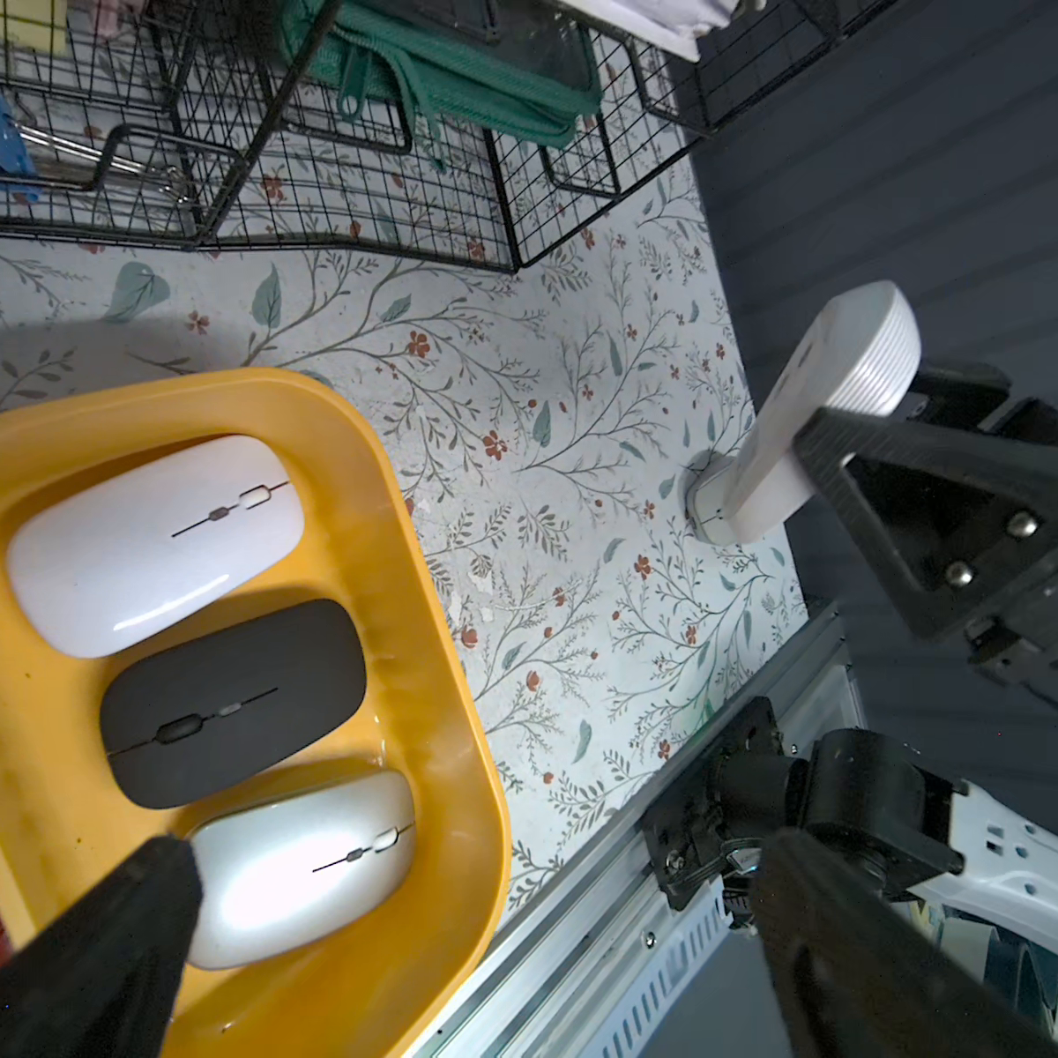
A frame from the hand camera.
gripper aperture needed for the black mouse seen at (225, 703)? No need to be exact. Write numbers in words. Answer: Fifty-five millimetres.
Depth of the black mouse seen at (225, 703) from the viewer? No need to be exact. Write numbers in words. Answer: Two hundred thirty-two millimetres.
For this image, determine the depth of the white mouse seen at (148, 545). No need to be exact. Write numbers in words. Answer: Two hundred twenty-three millimetres.
